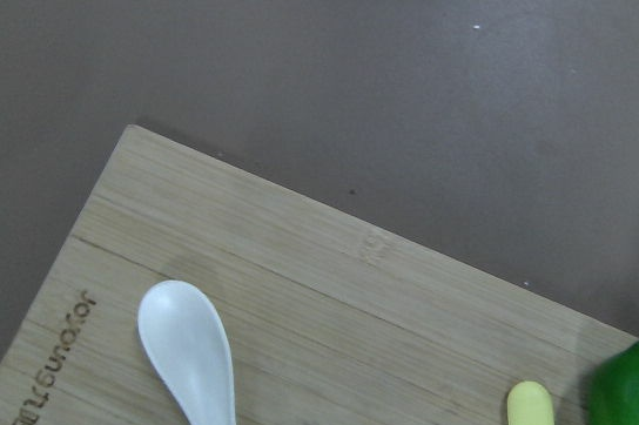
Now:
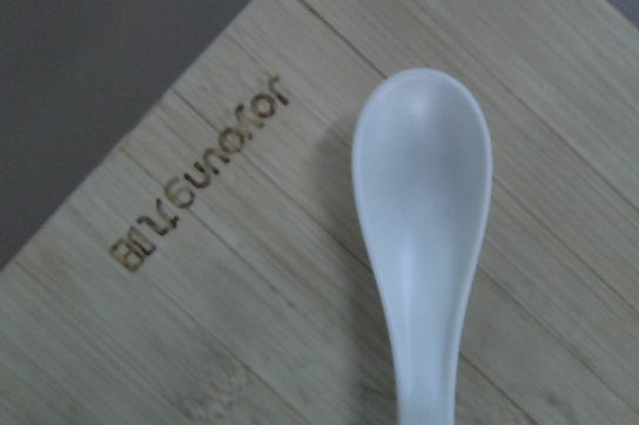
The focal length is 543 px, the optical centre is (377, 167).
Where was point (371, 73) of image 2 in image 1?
[140, 269]
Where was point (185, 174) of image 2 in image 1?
[45, 366]
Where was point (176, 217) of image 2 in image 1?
[46, 393]
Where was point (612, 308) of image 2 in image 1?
[323, 355]
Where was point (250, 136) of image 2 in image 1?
[78, 330]
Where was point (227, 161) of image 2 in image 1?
[68, 349]
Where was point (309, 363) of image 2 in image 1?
out of view
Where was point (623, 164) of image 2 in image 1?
[303, 269]
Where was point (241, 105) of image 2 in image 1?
[68, 313]
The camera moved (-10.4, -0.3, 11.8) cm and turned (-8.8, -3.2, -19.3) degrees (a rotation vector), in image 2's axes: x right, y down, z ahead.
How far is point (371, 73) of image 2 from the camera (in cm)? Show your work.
Same point in image 1: (140, 269)
Lens distortion: small
Corrected for the turn = (140, 269) rotated by (8.8, 3.2, 19.3) degrees = (170, 108)
Disparity in x = 170 - 371 = -201 px
Pixels from centre = 170 - 377 = -207 px
Depth = (focal length * move right - pixels from centre * move ahead) / disparity = (543 * (-10.4) - (-207) * 11.8) / (-201) = (-5647.2 - (-2442.6)) / (-201) = -3204.6 / (-201) = 15.9 cm
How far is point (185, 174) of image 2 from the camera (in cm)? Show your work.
Same point in image 1: (45, 366)
Lens distortion: small
Corrected for the turn = (45, 366) rotated by (8.8, 3.2, 19.3) degrees = (63, 166)
Disparity in x = 63 - 185 = -122 px
Pixels from centre = 63 - 377 = -314 px
Depth = (focal length * move right - pixels from centre * move ahead) / disparity = (543 * (-10.4) - (-314) * 11.8) / (-122) = (-5647.2 - (-3705.2)) / (-122) = -1942 / (-122) = 15.9 cm
